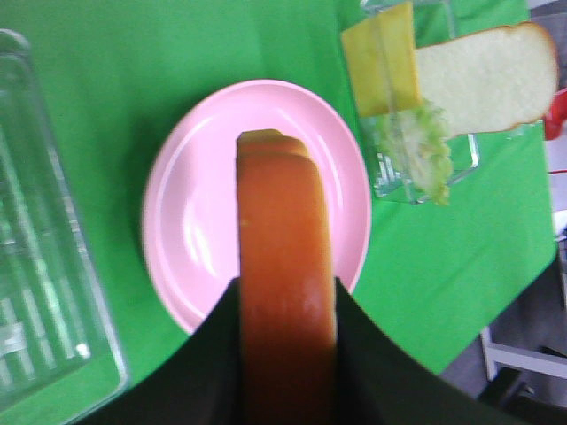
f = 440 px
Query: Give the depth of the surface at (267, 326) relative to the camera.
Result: 80 mm
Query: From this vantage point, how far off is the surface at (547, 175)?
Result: 725 mm
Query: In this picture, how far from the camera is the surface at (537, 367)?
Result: 1980 mm
